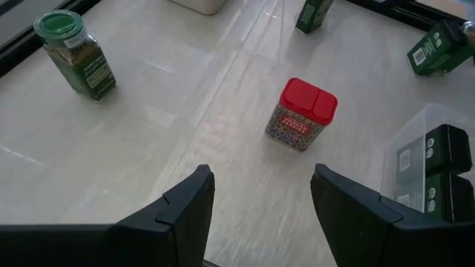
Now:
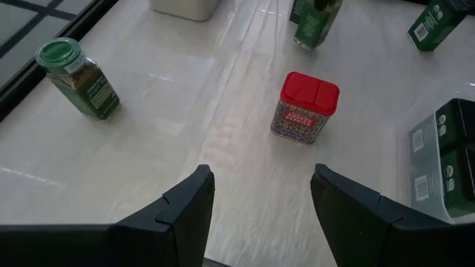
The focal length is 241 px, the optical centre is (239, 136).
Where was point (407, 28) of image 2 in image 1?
[407, 51]
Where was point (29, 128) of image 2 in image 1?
[16, 99]
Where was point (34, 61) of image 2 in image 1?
[31, 29]
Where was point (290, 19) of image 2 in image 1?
[296, 26]
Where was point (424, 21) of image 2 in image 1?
[423, 46]
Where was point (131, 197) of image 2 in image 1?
[117, 183]
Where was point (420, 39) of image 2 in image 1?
[417, 63]
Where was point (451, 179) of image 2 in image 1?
[432, 200]
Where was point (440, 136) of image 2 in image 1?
[427, 158]
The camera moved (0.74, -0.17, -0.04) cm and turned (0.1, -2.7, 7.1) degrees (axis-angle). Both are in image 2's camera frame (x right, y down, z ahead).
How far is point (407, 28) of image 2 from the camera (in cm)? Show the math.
Match in image 1: (407, 51)
Lens distortion: small
With the camera's turn undone = (407, 51) rotated by (-0.1, 2.7, -7.1) degrees = (412, 27)
Shift in x = 412 - 407 = 5 px, too small to triangulate
Depth by eye: about 47.2 cm
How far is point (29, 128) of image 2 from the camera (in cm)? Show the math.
Match in image 1: (16, 99)
Lens distortion: small
With the camera's turn undone = (16, 99) rotated by (-0.1, 2.7, -7.1) degrees = (34, 127)
Shift in x = 34 - 29 = 5 px, too small to triangulate
Depth by eye: about 33.0 cm
